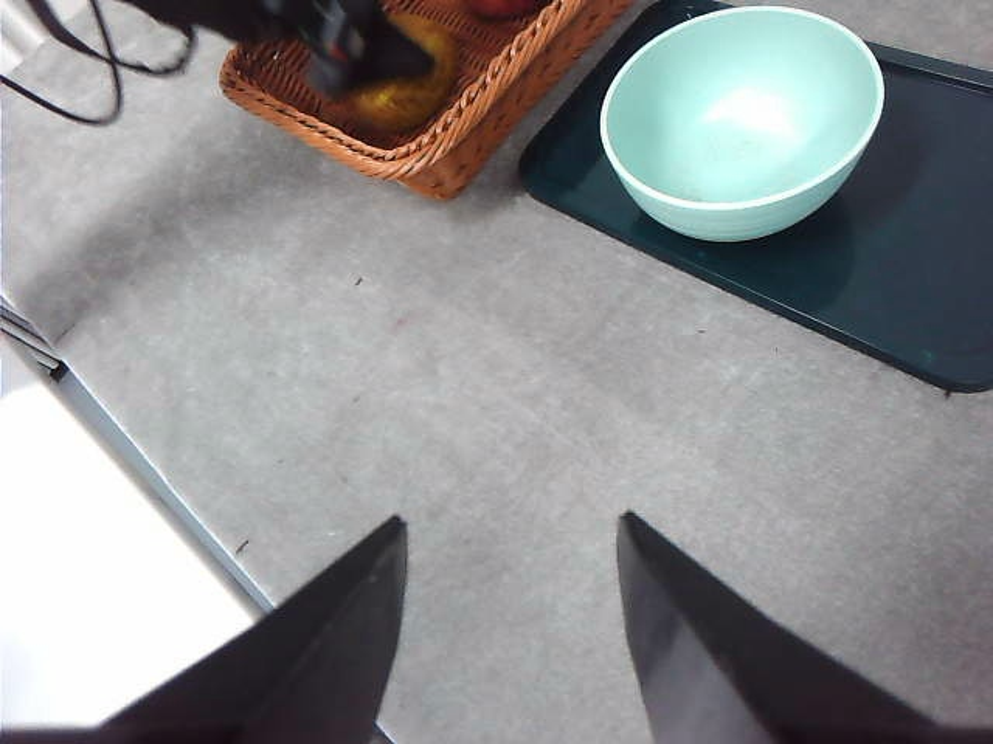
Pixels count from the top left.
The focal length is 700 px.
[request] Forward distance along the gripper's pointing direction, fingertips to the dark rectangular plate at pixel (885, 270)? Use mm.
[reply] 207 millimetres.
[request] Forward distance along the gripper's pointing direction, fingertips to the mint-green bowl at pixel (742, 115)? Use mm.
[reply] 286 millimetres.
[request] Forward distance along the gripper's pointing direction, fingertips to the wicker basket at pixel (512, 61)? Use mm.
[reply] 292 millimetres.
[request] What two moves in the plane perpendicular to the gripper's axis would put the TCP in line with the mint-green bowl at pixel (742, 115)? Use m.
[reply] Right 0.122 metres / up 0.063 metres.
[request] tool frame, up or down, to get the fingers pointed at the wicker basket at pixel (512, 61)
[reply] Up.
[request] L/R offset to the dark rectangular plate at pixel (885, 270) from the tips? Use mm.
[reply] Right 169 millimetres.
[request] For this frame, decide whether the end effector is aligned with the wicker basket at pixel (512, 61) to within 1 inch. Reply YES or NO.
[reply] NO.
